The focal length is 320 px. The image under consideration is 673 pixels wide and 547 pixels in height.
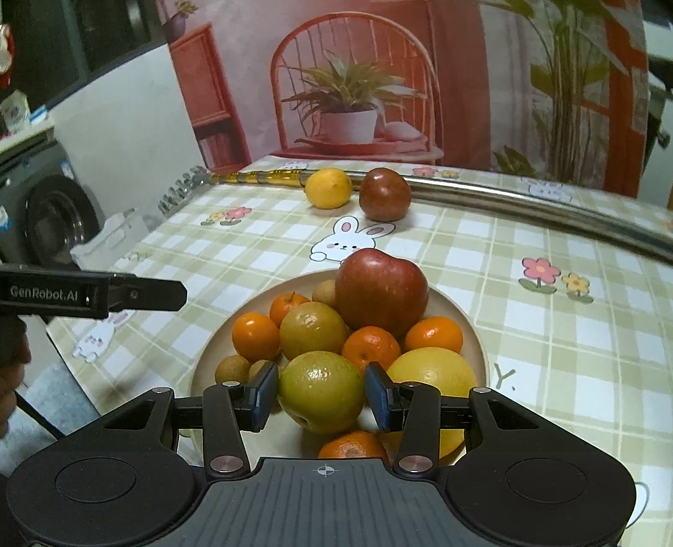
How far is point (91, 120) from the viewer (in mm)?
1043

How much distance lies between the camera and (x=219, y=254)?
1.262 feet

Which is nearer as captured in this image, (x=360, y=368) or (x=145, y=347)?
(x=360, y=368)

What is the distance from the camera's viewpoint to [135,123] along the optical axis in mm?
1133

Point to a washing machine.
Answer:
[48, 213]

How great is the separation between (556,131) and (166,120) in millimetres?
1430

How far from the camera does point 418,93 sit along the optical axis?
0.615 m

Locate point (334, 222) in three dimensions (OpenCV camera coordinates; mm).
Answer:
(-2, -62, 395)

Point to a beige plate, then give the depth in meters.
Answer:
(467, 327), 0.200 meters

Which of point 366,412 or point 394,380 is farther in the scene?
point 366,412

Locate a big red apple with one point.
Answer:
[380,291]

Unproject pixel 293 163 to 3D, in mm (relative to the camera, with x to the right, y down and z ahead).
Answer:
(-89, -230, 643)

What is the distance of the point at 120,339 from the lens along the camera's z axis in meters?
0.288

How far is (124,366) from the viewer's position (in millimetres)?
258

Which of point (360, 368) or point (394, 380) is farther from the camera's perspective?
point (360, 368)

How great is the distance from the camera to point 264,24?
1.992ft

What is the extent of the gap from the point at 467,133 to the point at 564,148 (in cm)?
22.9

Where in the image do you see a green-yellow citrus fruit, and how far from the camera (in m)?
(321, 391), 0.131 m

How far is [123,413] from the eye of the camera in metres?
0.064

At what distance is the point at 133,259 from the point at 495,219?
0.511 metres

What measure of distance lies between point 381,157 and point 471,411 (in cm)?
75.0
